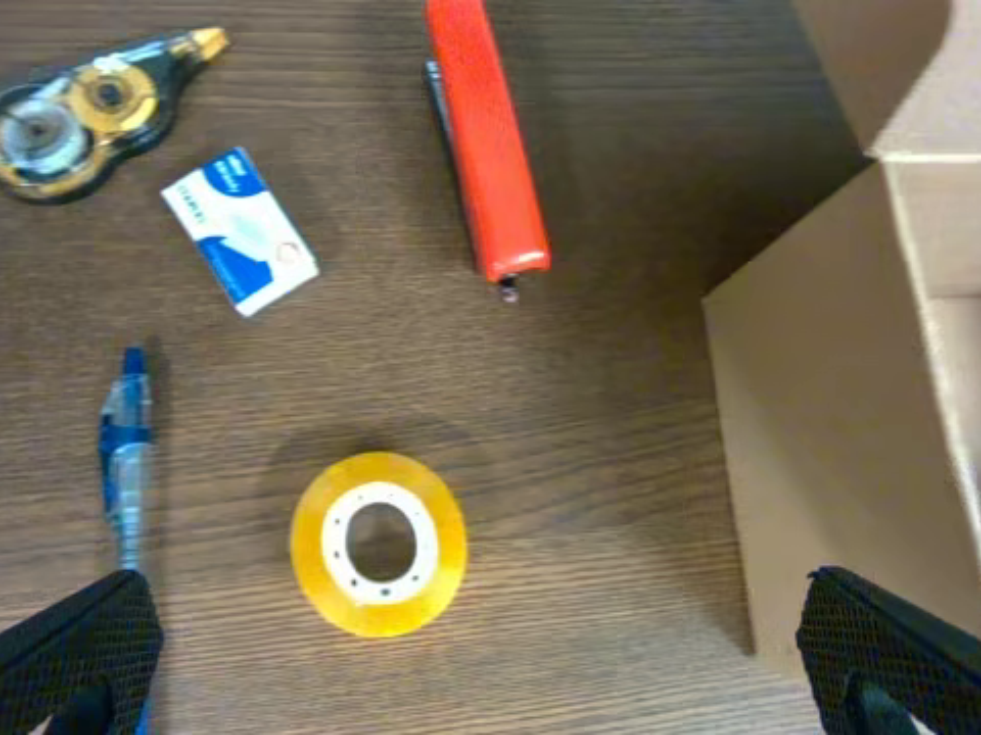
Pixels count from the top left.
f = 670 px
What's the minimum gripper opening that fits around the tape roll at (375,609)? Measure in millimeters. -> 54 millimeters
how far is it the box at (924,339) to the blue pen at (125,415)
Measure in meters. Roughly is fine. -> 0.23 meters
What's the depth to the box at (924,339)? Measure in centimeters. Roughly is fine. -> 15 centimeters
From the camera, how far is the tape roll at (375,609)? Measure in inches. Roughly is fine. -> 8 inches
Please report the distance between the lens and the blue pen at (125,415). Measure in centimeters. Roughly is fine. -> 21 centimeters
